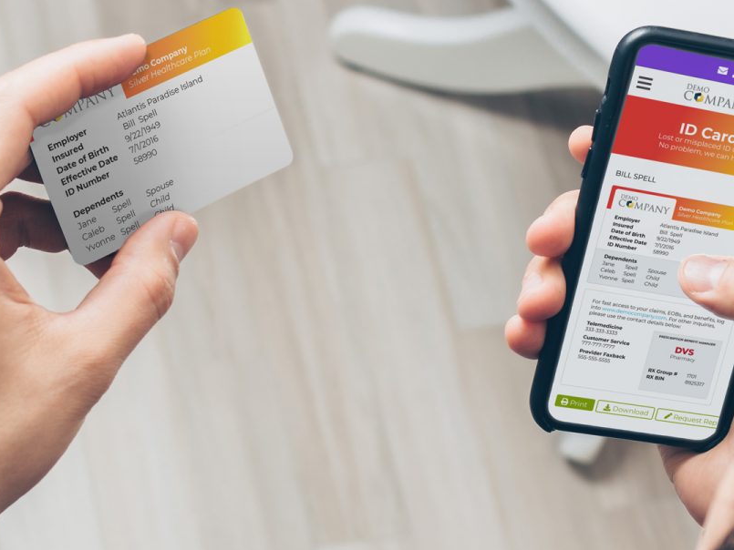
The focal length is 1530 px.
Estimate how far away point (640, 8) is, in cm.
56.2
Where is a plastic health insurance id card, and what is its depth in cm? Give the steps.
Location: (164, 137)
Edge pixels: (56, 210), (261, 66)
Span in pixels = √((261 - 56)² + (210 - 66)²) = 251 px
True span ≈ 8.5 cm
Depth = focal length · true span / span in pixels = 1530 · 8.5 / 251 = 51.8 cm
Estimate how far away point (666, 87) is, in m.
0.520
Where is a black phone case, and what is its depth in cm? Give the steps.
Location: (594, 188)
Edge pixels: (594, 432), (720, 38)
Span in pixels = √((720 - 594)² + (432 - 38)²) = 414 px
True span ≈ 14.3 cm
Depth = focal length · true span / span in pixels = 1530 · 14.3 / 414 = 52.8 cm
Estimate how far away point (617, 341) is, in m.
0.553
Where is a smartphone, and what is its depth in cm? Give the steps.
Location: (661, 213)
Edge pixels: (610, 433), (728, 40)
Span in pixels = √((728 - 610)² + (433 - 40)²) = 410 px
True span ≈ 14.4 cm
Depth = focal length · true span / span in pixels = 1530 · 14.4 / 410 = 53.7 cm
